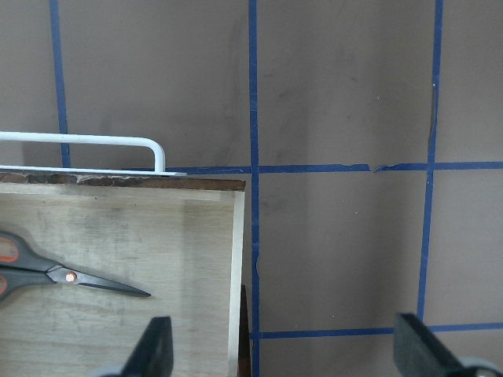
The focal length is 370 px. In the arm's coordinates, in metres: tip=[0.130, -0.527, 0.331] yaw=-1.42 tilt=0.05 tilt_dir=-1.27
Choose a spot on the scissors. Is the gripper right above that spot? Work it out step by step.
Scissors: at (23, 267)
Spot straight below the gripper: (252, 209)
Error right in the picture ≈ -0.233 m
Error up in the picture ≈ -0.033 m
Picture right, in the arm's axes = (cos(yaw), sin(yaw)) = (cos(-1.42), sin(-1.42)) = (0.150, -0.989)
Picture up, in the arm's axes = (-sin(yaw), cos(yaw)) = (0.989, 0.150)
Move = error right × picture right + error up × picture up = -0.233 × (0.150, -0.989) + (-0.033) × (0.989, 0.150) = (-0.068, 0.225) m
New position = tip + move = (0.130, -0.527) + (-0.068, 0.225) = (0.062, -0.302) m
Distance to move = √((-0.068)² + 0.225²) = 0.235 m
Lined up (within 0.02 m)? 0.235 ≥ 0.02, so no
